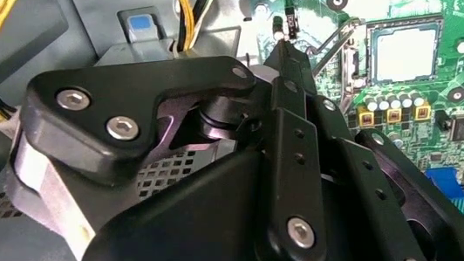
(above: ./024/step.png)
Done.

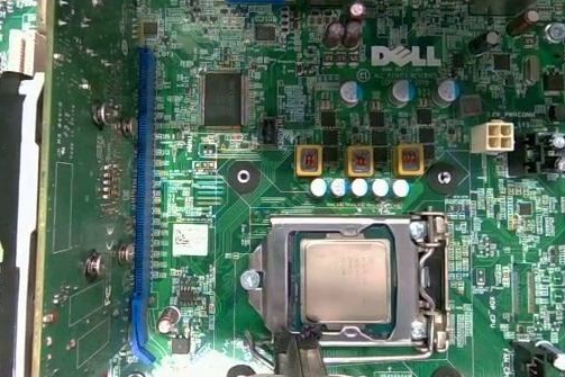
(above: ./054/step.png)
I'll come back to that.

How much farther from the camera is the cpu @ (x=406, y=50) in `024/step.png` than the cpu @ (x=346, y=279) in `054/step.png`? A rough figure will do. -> 4 centimeters.
